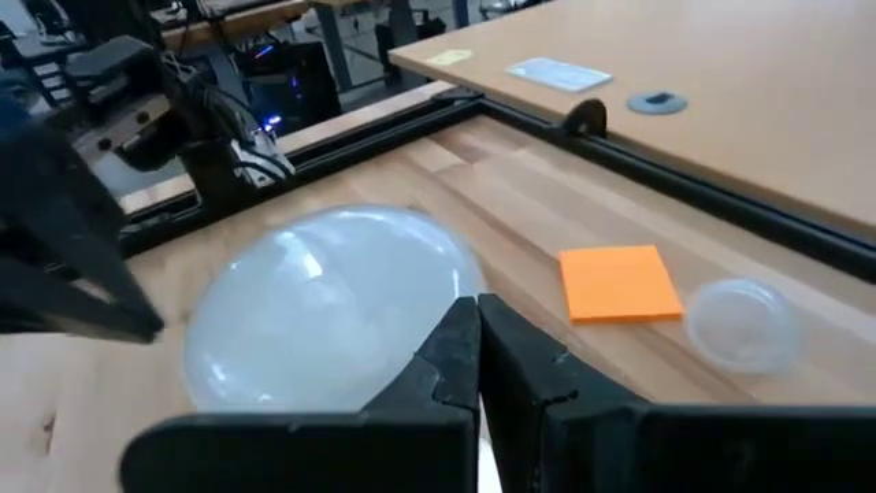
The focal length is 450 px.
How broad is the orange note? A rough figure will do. 8 cm
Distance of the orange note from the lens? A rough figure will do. 33 cm
